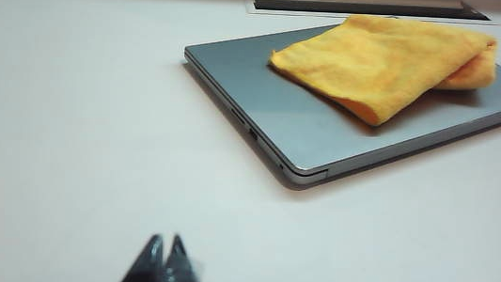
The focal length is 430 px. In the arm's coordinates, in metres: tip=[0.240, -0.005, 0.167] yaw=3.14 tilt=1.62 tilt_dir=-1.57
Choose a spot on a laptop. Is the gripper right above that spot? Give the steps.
Laptop: at (294, 112)
Spot straight below the gripper: below the picture
Offset right in the picture ≈ 0.091 m
Offset up in the picture ≈ 0.267 m
Picture right, in the arm's axes = (cos(yaw), sin(yaw)) = (cos(3.14), sin(3.14)) = (-1.000, 0.002)
Picture up, in the arm's axes = (-sin(yaw), cos(yaw)) = (-0.002, -1.000)
Move = offset right × picture right + offset up × picture up = 0.091 × (-1.000, 0.002) + 0.267 × (-0.002, -1.000) = (-0.092, -0.267) m
New position = tip + move = (0.240, -0.005) + (-0.092, -0.267) = (0.148, -0.272) m
Length of the move = √((-0.092)² + (-0.267)²) = 0.282 m
Lined up (within 0.02 m)? 0.282 ≥ 0.02, so no
